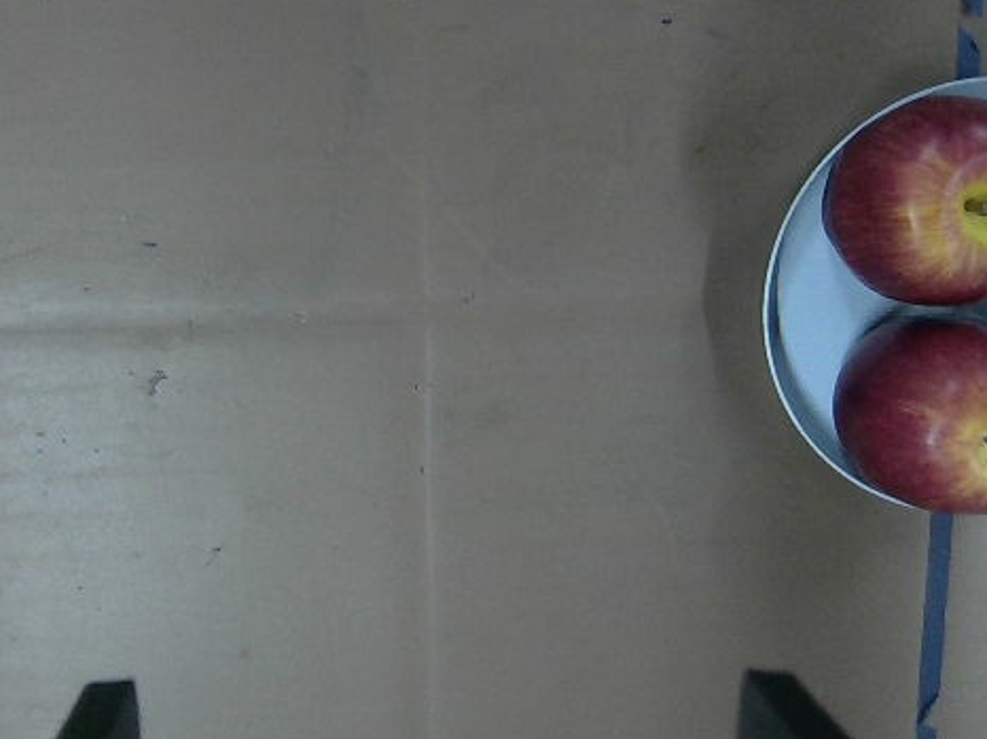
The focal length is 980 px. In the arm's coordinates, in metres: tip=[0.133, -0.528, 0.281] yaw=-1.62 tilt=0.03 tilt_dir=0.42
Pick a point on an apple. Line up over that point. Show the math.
Apple: pixel (928, 212)
Going straight down, the gripper lands at: (399, 428)
Error right in the picture ≈ 0.189 m
Error up in the picture ≈ 0.086 m
Picture right, in the arm's axes = (cos(yaw), sin(yaw)) = (cos(-1.62), sin(-1.62)) = (-0.049, -0.999)
Picture up, in the arm's axes = (-sin(yaw), cos(yaw)) = (0.999, -0.049)
Move = error right · picture right + error up · picture up = 0.189 · (-0.049, -0.999) + 0.086 · (0.999, -0.049) = (0.077, -0.193) m
Goal = tip + move = (0.133, -0.528) + (0.077, -0.193) = (0.210, -0.721) m
Distance to move = √(0.077² + (-0.193)²) = 0.208 m
Lined up already (within 0.02 m)? 0.208 ≥ 0.02, so no
